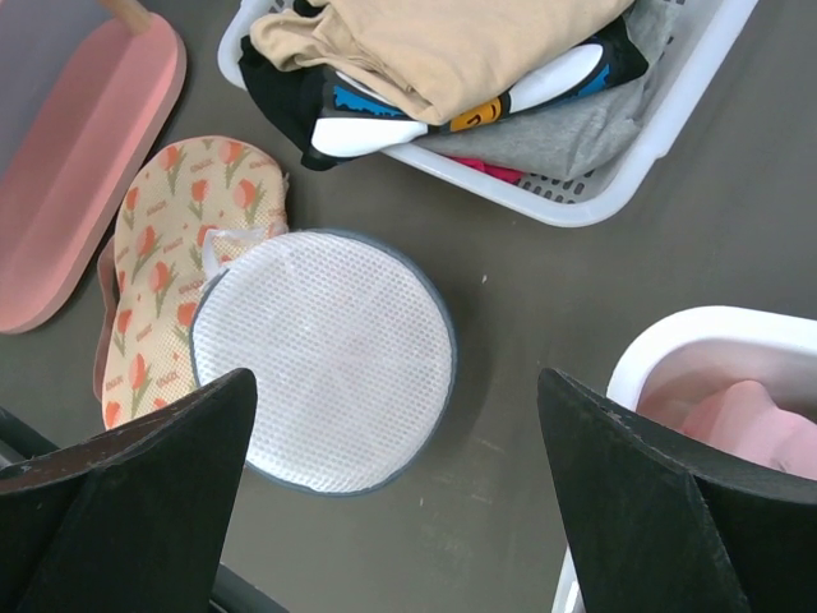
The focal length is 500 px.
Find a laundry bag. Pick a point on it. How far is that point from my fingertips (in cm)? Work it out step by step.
Where the fingertips would meet: pixel (395, 378), depth: about 14.9 cm
Laundry bag: pixel (341, 331), depth: about 30.9 cm
Ahead = object depth - fingertip depth = 30.9 - 14.9 = 16.0 cm
Right of the fingertips: about -3.8 cm
Down from the fingertips: about -0.7 cm
Total distance = sqrt(ahead^2 + right^2 + down^2) = sqrt(16.0^2 + (-3.8)^2 + (-0.7)^2) = 16.5 cm
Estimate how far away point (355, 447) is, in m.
0.298
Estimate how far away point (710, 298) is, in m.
0.348
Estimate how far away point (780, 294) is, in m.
0.335
